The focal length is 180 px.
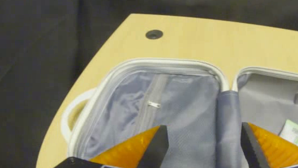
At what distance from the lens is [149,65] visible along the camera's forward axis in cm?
35.7

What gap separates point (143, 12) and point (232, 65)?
642 mm

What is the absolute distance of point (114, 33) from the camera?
0.587m

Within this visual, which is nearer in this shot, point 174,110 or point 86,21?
point 174,110

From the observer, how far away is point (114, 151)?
0.376 ft

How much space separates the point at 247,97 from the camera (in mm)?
329

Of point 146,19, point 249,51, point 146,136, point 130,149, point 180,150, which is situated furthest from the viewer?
point 146,19

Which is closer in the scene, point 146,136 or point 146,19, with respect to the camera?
point 146,136

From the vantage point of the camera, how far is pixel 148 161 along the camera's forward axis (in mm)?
102

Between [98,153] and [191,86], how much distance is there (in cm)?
22.6

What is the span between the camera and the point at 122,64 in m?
0.363

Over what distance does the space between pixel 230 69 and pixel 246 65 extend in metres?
0.055

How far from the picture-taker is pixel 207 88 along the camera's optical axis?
310mm

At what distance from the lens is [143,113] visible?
30.6 cm

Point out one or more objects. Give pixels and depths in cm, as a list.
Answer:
- small white suitcase (161, 62): 34.7 cm

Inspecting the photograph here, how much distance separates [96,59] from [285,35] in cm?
70.8

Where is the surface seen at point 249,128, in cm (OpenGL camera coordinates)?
(7.8, -4.6, -11.9)

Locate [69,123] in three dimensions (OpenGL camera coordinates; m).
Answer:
(-0.180, -0.102, -0.335)
